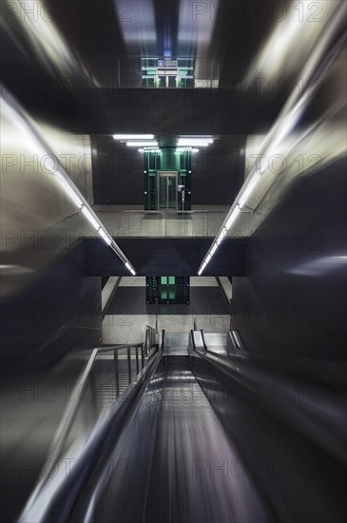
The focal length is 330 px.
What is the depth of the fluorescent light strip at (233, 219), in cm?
458.6
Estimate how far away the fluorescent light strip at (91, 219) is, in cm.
435.5
